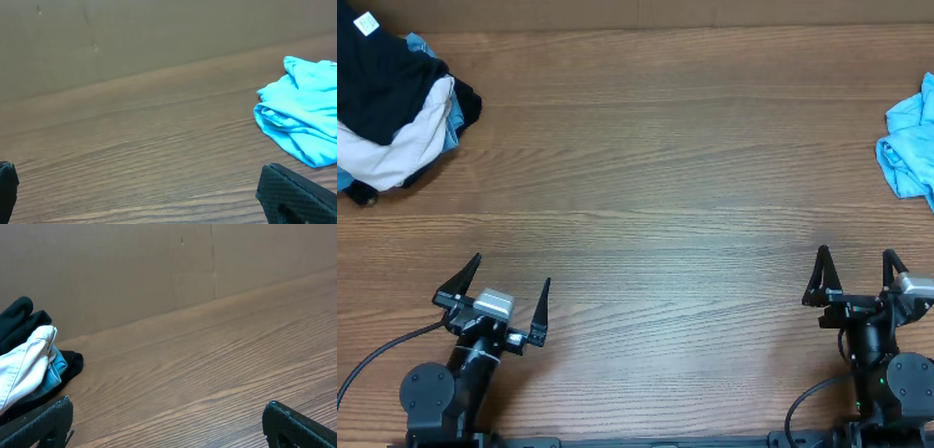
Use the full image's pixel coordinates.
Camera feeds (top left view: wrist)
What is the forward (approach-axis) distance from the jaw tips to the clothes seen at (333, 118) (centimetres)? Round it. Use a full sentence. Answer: The axial distance from the jaws to the clothes seen at (333, 118) is 20 centimetres.
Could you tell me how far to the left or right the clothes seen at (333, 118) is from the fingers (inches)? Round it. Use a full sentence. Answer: Laterally, the clothes seen at (333, 118) lies away from the gripper tips by 9 inches to the right.
